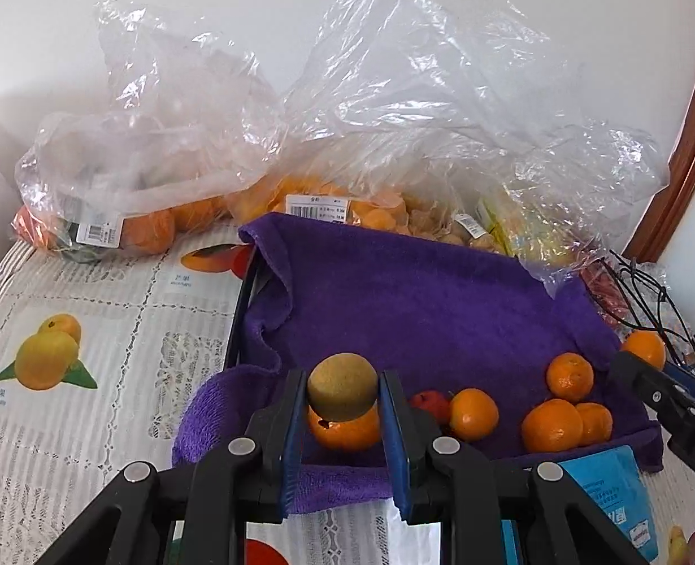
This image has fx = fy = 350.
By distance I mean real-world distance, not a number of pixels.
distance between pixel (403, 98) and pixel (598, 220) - 18.1 cm
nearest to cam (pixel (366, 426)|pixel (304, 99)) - pixel (366, 426)
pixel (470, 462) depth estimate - 6.9 cm
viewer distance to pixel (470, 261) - 31.6 cm
